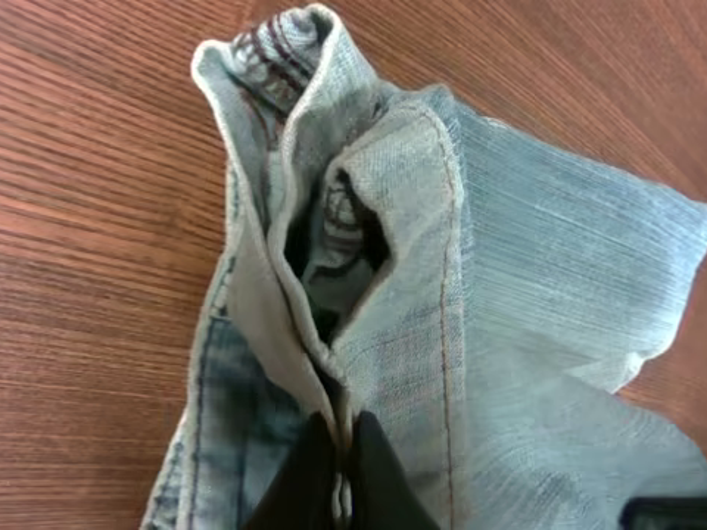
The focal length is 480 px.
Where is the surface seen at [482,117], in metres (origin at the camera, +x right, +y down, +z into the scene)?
(0.055, -0.063, 0.203)

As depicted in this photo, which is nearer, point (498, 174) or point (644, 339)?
point (498, 174)

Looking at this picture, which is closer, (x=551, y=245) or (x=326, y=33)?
(x=326, y=33)

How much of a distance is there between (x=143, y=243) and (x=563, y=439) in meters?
0.238

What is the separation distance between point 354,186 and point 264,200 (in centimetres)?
2.7

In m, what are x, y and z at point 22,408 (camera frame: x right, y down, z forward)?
(-0.093, 0.040, 0.132)

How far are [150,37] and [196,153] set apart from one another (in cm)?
3.4

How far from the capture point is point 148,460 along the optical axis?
0.504 ft

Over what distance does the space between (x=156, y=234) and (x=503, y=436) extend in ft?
0.609

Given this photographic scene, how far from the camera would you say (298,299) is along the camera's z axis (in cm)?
11.6

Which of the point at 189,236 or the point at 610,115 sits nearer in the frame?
the point at 189,236

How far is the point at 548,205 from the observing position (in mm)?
231

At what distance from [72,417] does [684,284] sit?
1.114 feet

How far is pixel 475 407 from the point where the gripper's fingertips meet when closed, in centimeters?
14.0

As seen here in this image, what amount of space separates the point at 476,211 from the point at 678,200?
17.0 centimetres

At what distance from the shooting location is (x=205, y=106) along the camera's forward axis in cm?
14.5

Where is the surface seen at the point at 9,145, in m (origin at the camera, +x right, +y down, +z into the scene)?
(-0.088, -0.031, 0.120)

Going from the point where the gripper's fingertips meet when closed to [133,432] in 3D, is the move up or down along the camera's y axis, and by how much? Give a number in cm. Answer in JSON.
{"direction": "down", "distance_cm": 1.9}

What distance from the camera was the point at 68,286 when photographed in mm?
133

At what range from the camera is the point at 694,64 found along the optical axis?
286mm

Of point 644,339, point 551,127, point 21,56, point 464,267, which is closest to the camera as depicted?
point 21,56

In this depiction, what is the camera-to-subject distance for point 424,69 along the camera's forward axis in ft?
0.606

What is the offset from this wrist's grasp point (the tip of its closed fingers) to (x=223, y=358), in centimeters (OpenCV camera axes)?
(-3.4, -0.8, 3.7)

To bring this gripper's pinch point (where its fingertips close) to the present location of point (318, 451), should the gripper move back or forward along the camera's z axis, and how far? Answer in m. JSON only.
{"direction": "back", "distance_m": 0.020}

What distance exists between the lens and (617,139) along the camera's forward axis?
0.849ft

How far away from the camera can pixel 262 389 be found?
13.3 cm

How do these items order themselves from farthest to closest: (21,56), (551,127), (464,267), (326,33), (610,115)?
(610,115), (551,127), (464,267), (326,33), (21,56)
